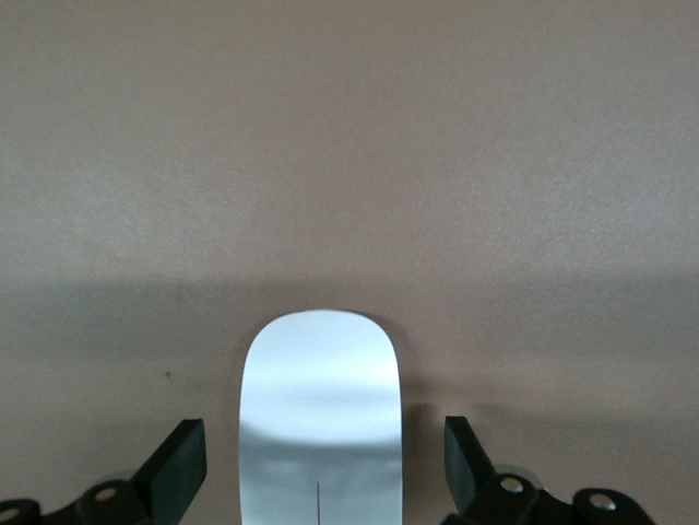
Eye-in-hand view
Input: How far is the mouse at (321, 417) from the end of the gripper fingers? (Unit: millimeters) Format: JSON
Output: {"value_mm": 16}
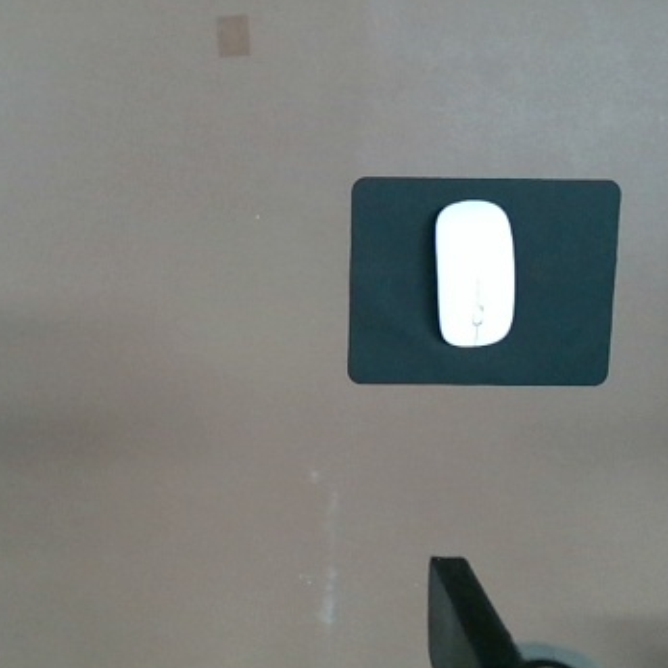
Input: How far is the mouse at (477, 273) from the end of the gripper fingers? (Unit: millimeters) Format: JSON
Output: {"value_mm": 440}
